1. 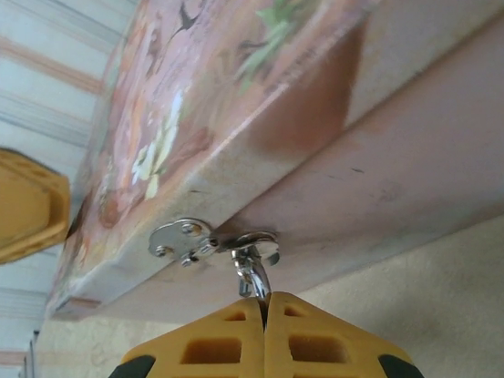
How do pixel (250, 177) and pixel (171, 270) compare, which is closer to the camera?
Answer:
pixel (250, 177)
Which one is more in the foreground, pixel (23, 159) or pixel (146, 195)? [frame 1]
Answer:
pixel (146, 195)
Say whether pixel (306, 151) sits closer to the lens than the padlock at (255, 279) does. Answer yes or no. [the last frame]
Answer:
yes
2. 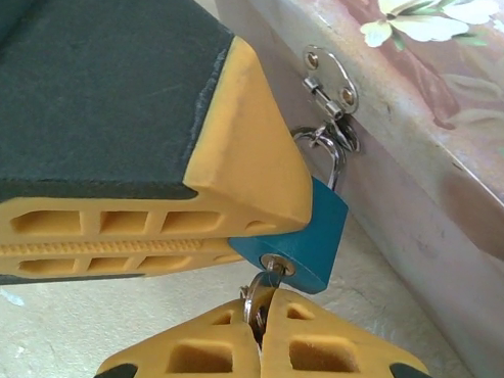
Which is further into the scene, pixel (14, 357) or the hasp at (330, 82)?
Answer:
pixel (14, 357)
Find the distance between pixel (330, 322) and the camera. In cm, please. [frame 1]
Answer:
7.6 cm
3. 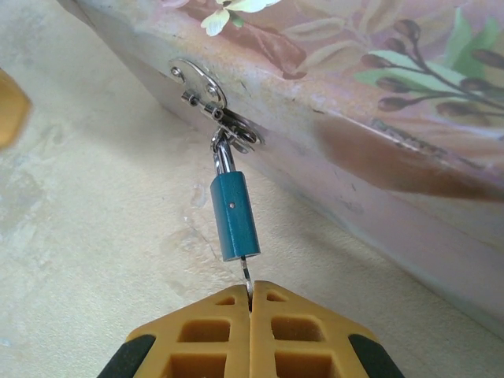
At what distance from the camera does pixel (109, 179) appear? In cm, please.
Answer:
19.0 cm
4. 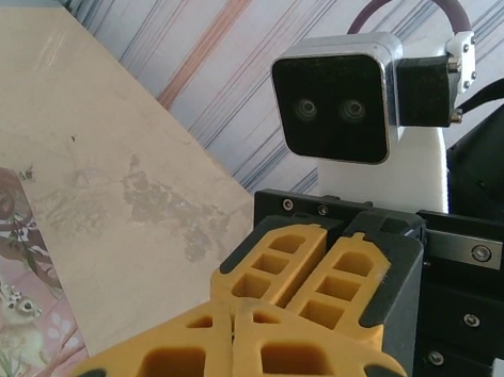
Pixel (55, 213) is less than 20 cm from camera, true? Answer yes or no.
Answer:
no
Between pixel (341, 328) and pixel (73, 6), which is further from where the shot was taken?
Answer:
pixel (73, 6)
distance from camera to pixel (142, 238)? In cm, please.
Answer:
49.2 cm
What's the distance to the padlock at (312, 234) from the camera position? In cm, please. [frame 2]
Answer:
9.0 cm
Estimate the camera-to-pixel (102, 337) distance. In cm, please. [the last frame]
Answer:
38.4 cm
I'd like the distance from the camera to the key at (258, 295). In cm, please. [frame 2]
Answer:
8.6 cm
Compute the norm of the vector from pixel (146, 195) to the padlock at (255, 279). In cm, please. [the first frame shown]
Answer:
3.5 cm
